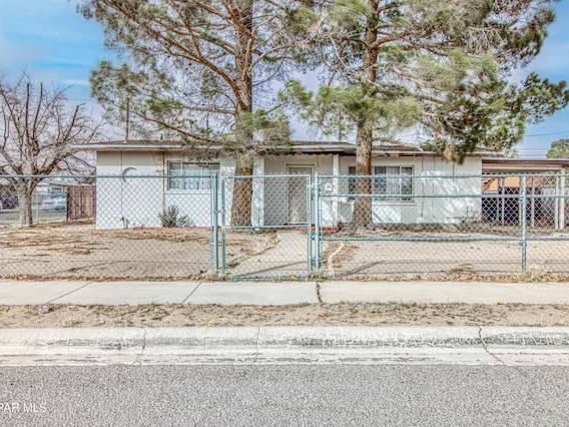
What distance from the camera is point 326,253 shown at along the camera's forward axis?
11.3 meters

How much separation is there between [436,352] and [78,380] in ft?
10.5

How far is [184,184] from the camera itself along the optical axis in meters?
18.2

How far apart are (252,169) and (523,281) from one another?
36.1 feet

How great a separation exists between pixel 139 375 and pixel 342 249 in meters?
8.52

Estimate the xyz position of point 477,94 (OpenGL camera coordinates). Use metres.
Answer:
(4.80, 2.95, -11.32)

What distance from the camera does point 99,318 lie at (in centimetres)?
524

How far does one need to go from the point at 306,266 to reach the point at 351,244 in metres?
4.83

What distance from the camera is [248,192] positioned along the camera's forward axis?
52.5 feet

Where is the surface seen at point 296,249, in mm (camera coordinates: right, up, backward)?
(292, -891, -11535)

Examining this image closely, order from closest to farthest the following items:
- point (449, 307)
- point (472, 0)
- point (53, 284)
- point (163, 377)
1. point (163, 377)
2. point (449, 307)
3. point (53, 284)
4. point (472, 0)

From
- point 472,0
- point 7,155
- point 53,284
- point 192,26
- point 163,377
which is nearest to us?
point 163,377

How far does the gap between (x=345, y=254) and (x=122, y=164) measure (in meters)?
11.0

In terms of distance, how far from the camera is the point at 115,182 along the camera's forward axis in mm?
18163

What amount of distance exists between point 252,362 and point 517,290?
4.35 m

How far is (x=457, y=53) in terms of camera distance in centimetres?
1037

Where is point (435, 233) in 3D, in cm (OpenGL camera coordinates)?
(541, -70, -1636)

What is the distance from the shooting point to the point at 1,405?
3.37 meters

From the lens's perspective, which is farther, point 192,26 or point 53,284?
point 192,26

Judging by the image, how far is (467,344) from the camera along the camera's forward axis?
4.54m

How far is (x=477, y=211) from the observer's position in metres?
18.7

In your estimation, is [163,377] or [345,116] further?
[345,116]

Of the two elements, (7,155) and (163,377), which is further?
(7,155)
